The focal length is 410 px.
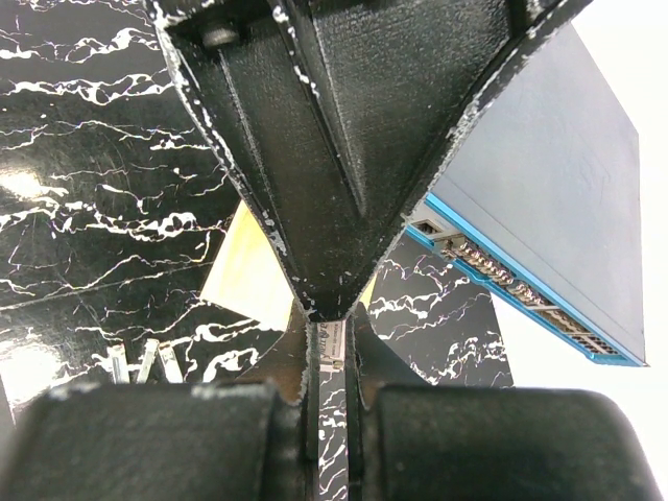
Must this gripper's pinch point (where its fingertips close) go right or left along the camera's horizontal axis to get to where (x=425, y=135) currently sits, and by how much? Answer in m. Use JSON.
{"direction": "right", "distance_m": 0.019}

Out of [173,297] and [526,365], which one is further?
[526,365]

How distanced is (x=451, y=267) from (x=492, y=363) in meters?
0.20

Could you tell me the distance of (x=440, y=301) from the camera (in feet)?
2.26

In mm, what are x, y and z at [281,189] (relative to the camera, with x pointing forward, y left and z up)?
(92, 13, 15)

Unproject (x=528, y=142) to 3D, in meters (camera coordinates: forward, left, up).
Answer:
(0.304, -0.143, 0.084)

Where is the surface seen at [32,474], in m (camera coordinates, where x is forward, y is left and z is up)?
(0.030, 0.023, -0.016)

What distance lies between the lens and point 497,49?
72 millimetres

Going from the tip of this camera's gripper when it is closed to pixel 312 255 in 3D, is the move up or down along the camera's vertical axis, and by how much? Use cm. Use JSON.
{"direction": "up", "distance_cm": 1.9}

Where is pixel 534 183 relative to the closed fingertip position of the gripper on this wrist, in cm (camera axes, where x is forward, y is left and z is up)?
(15.1, -14.7, 7.2)

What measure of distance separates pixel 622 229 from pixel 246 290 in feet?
1.34

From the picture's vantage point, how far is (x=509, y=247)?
26.4 centimetres

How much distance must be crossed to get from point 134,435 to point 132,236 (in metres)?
0.45

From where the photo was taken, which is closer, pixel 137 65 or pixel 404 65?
pixel 404 65

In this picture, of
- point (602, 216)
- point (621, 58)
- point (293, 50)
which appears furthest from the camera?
point (621, 58)

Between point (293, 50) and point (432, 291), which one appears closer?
point (293, 50)

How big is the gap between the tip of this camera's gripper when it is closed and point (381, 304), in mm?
472

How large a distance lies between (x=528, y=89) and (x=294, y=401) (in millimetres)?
332

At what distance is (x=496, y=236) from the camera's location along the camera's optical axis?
0.26 metres

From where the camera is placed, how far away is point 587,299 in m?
0.33

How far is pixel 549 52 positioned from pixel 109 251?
1.513 feet

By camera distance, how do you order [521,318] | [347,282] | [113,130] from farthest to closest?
1. [521,318]
2. [113,130]
3. [347,282]

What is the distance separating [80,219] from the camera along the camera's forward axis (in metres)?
0.41

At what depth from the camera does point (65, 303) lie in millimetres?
392

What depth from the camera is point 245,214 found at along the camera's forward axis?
0.50 metres

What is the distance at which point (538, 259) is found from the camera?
0.29 metres

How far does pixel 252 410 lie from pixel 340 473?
0.56m
